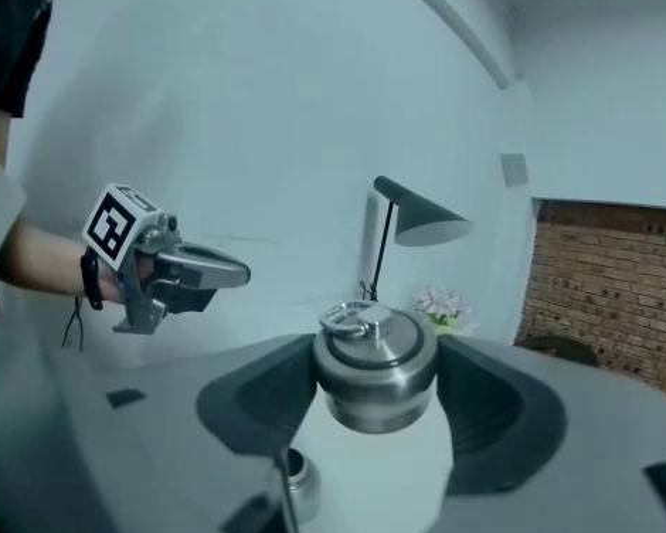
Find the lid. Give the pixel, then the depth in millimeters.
[370, 369], 87 mm
